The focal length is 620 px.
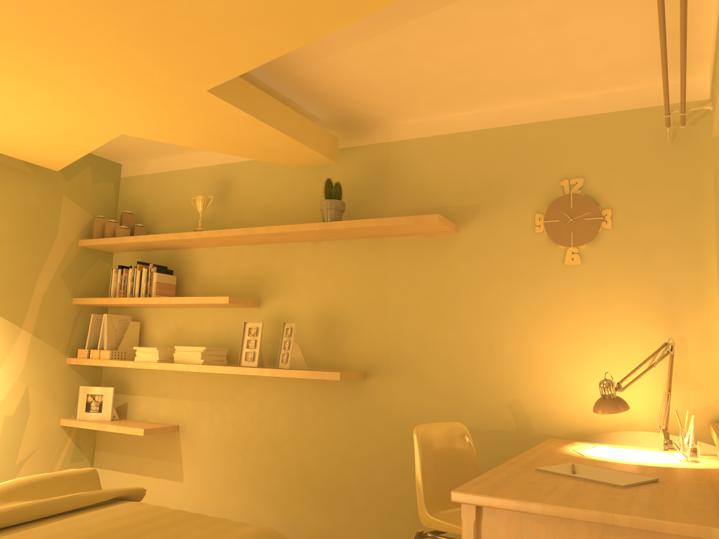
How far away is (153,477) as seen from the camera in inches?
160

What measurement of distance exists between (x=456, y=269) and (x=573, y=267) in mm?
597

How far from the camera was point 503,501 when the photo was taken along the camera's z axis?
1.59 meters

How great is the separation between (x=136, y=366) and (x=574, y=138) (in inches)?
113

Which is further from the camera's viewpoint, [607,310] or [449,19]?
[607,310]

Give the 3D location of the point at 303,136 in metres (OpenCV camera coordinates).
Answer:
(-0.29, -0.70, 3.28)

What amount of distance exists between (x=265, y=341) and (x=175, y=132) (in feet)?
4.45

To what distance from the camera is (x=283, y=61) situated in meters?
2.88

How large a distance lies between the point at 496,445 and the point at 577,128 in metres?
1.63

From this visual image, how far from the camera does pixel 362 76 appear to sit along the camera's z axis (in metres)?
3.01

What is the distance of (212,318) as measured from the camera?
4022mm

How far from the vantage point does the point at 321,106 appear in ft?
11.1

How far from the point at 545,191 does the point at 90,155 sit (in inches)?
122

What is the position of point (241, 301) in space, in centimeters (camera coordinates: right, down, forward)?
(-70, 19, 371)

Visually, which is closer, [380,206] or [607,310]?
[607,310]

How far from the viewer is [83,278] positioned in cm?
429

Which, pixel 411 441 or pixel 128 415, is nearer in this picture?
pixel 411 441

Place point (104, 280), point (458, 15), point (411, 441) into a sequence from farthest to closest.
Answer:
point (104, 280) → point (411, 441) → point (458, 15)

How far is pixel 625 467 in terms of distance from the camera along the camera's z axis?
2.14 metres

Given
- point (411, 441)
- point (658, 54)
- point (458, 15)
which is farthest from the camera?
point (411, 441)

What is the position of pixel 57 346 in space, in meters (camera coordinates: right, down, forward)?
(-1.99, 0.51, 4.10)

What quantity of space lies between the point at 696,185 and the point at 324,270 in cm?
198

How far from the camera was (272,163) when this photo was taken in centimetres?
398
